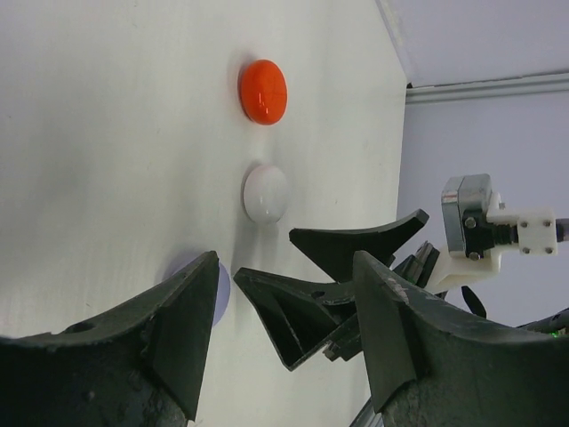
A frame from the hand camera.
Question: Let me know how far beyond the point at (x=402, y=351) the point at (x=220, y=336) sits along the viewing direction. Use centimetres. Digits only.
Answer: 17.7

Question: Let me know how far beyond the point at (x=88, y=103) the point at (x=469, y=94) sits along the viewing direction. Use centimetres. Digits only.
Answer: 62.8

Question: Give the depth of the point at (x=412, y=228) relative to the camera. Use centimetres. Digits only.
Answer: 26.5

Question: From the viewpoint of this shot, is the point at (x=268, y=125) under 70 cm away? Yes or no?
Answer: Yes.

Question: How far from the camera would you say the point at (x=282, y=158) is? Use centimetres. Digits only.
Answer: 32.5

